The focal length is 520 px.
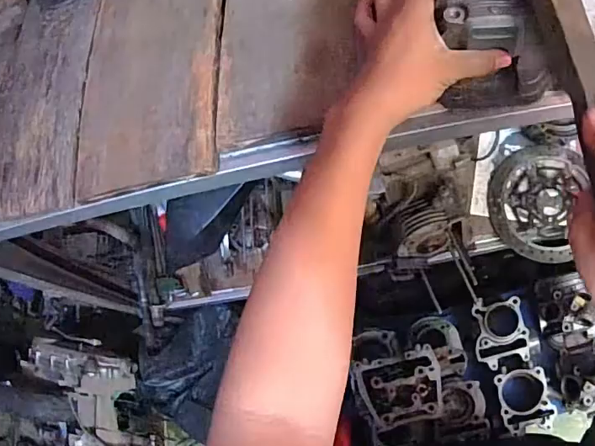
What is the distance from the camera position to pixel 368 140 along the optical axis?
0.40 metres

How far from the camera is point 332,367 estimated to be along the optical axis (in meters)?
0.36

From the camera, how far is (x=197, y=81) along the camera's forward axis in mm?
533

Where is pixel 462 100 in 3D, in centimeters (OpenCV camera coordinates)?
(15.2, -11.6, 46.1)

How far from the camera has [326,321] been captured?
1.192 ft

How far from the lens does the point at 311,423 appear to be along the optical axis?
1.121 ft

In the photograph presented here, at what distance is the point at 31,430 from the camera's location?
1.59m

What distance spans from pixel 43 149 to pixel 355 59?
0.38 m

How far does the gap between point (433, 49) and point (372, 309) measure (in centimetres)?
135.0

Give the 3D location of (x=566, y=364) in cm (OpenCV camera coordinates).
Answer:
(46.7, 26.5, 82.0)

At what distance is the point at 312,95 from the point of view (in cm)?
48.7

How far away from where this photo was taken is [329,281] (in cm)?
36.8

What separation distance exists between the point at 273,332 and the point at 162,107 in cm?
28.9

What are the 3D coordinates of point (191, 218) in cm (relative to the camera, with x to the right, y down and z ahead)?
(-18.8, -0.6, 90.6)

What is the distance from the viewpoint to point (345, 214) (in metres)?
0.38
